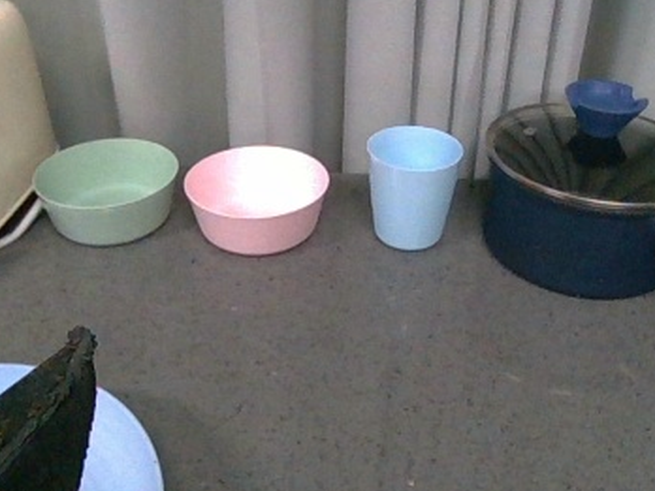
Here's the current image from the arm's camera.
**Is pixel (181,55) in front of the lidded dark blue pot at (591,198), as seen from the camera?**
no

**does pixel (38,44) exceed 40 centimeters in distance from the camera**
yes

